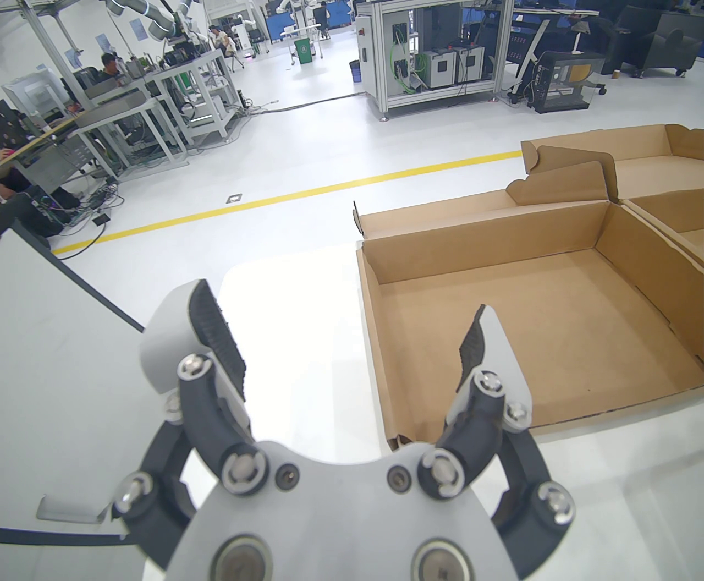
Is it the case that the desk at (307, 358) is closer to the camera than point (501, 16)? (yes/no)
Yes.
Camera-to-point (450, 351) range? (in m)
0.28
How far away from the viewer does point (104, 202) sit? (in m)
2.75
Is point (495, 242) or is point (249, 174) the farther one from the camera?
point (249, 174)
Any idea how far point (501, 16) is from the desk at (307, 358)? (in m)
3.39
